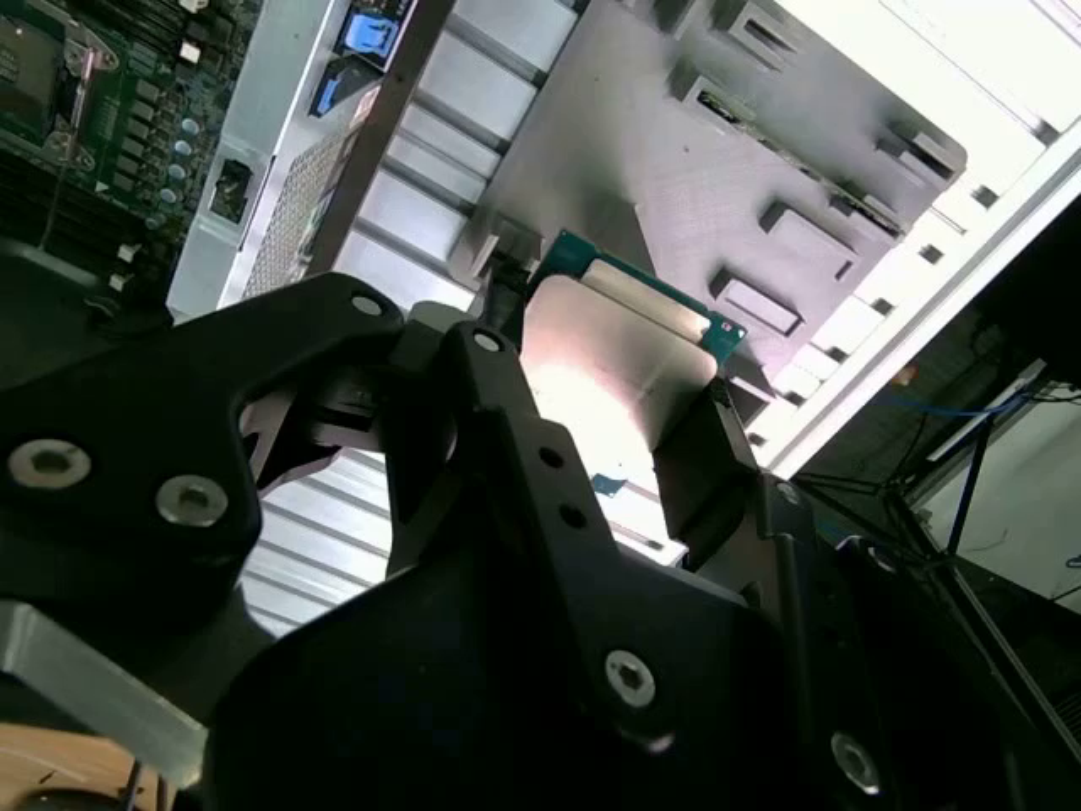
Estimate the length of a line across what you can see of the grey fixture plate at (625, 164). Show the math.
Physical span ≈ 21.3 cm
Opposite edges: (538, 98), (862, 277)
Apparent span = √((862 - 538)² + (277 - 98)²) = 370 px
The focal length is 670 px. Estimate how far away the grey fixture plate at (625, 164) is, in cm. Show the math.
Distance = focal length × physical span / apparent span = 670 × 21.3 / 370 = 38.6 cm
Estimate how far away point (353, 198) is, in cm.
36.1
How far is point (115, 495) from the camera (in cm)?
6.3
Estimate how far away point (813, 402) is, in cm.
45.2
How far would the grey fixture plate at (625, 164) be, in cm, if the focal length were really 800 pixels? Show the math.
Distance = focal length × physical span / apparent span = 800 × 21.3 / 370 = 46.1 cm
